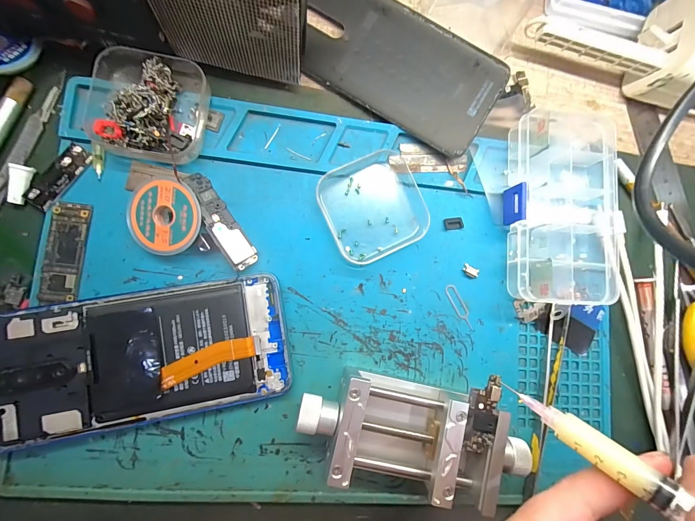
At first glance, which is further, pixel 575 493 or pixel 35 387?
pixel 35 387

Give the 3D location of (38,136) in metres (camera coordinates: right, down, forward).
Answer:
(-0.187, -0.075, 0.187)

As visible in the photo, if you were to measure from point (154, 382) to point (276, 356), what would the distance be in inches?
2.72

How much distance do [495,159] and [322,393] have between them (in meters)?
0.201

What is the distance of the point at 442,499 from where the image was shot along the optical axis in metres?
0.167

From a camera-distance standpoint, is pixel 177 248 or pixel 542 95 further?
pixel 542 95

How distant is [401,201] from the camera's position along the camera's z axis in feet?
0.693

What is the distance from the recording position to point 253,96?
0.212 m

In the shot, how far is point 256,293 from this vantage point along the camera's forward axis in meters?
0.194

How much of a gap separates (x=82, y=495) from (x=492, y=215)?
30.6 centimetres

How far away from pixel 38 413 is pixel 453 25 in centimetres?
36.2

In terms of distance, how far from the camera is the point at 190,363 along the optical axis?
179 mm

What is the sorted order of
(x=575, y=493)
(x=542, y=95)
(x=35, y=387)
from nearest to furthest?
(x=575, y=493)
(x=35, y=387)
(x=542, y=95)

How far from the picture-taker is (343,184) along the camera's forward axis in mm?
207

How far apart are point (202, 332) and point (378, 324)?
0.109m

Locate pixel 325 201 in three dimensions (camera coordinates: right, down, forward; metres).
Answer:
(-0.015, -0.039, 0.205)

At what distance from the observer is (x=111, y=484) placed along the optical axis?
0.176 metres

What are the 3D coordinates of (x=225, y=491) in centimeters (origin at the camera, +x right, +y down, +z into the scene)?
(-7.3, 13.8, 18.3)

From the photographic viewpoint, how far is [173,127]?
0.191 m

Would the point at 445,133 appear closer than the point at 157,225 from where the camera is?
No

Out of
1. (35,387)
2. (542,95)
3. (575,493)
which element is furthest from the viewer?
(542,95)

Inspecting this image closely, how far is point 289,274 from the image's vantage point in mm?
202

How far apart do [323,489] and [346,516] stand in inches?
0.92
